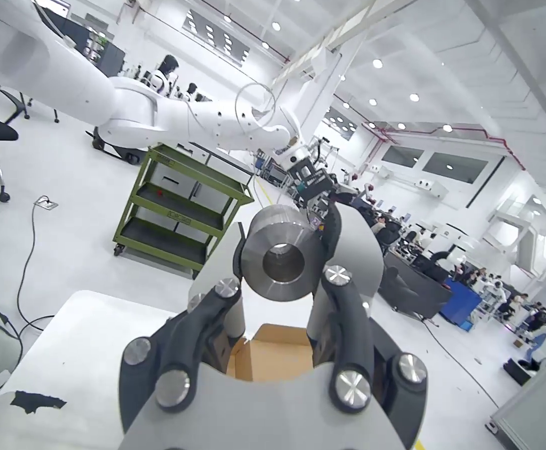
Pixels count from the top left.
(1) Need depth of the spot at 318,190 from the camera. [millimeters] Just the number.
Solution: 484
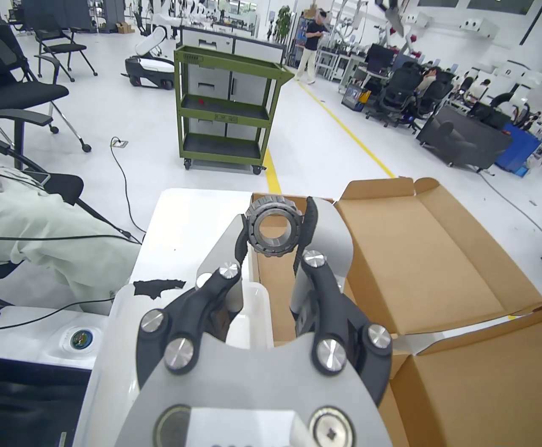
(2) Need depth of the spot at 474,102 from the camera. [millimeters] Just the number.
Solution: 2400
